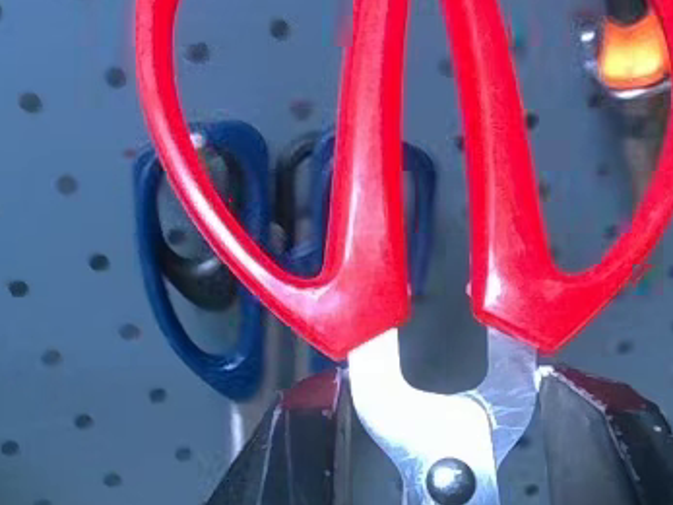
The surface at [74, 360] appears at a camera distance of 24 centimeters.
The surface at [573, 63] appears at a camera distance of 25 centimeters.
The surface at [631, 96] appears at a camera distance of 22 centimeters.
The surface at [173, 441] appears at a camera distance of 25 centimeters.
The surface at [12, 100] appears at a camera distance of 22 centimeters.
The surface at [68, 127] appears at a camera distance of 22 centimeters.
